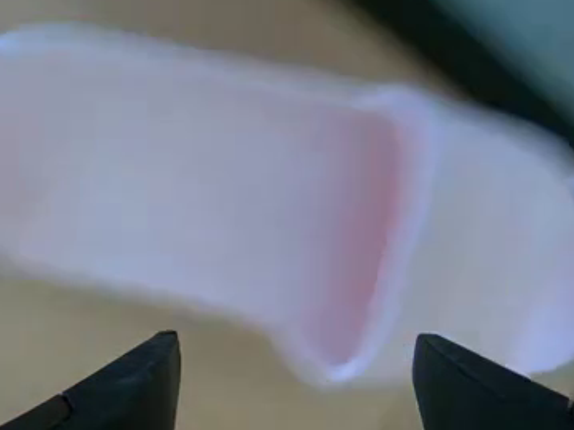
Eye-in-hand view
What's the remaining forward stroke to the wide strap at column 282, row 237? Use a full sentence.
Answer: The fingertips would draw level with the wide strap at column 282, row 237 after a forward move of 79 millimeters.
